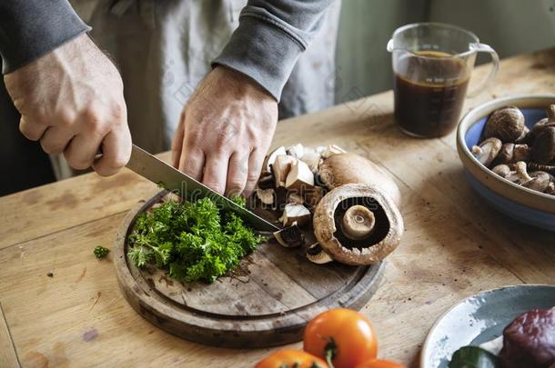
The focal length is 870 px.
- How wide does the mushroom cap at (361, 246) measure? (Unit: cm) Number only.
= 9.1
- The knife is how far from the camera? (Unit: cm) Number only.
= 94.8
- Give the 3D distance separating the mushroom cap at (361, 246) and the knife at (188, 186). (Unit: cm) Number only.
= 20.0
